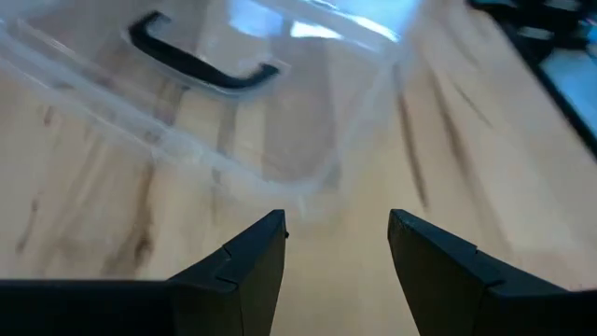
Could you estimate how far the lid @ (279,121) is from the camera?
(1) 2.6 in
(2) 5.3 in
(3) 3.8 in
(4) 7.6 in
4
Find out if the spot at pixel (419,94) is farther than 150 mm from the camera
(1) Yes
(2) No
1
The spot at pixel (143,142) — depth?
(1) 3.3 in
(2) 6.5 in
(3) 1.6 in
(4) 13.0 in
2
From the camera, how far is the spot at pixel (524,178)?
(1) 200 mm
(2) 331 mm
1
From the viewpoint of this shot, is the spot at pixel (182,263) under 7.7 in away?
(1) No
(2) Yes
2
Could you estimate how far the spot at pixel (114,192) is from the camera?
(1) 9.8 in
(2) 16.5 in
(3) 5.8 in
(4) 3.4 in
3
